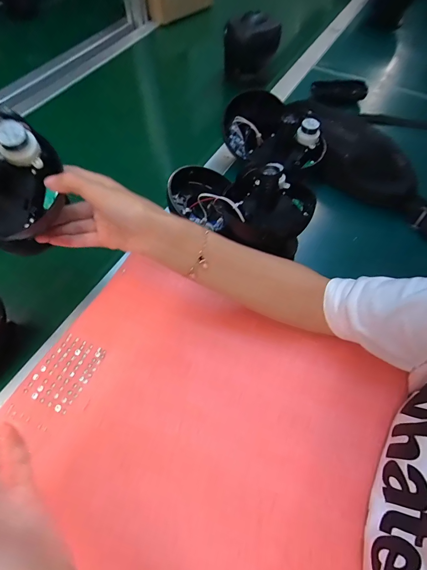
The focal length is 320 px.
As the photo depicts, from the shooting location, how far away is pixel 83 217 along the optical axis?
339mm

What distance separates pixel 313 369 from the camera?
35.1 cm

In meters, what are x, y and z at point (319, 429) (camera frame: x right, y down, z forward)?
(0.109, 0.149, 0.330)

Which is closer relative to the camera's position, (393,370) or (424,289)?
(424,289)

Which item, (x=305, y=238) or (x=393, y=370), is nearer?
(x=393, y=370)

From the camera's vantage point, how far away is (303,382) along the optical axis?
0.35 meters

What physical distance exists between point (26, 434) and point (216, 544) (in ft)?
0.70

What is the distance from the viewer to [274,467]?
31.7 centimetres

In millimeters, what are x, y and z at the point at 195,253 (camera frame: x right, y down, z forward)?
(-18, -31, 317)

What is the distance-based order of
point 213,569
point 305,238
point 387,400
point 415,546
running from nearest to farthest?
1. point 415,546
2. point 213,569
3. point 387,400
4. point 305,238

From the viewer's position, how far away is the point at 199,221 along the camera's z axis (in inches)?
17.57

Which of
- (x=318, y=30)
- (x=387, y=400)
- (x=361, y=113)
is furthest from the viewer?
(x=318, y=30)

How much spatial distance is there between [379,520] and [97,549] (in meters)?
0.23

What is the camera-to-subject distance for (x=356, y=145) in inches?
19.81

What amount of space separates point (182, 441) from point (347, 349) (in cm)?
20.0

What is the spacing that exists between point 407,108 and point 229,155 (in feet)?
1.23

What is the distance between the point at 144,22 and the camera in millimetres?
879

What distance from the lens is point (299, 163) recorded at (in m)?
0.45

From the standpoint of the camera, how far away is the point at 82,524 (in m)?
0.27

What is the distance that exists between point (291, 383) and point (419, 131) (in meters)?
0.54

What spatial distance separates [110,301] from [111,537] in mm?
232

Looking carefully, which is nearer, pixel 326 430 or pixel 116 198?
pixel 116 198

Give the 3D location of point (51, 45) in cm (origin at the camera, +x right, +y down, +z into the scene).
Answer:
(-65.4, -96.8, 129.6)
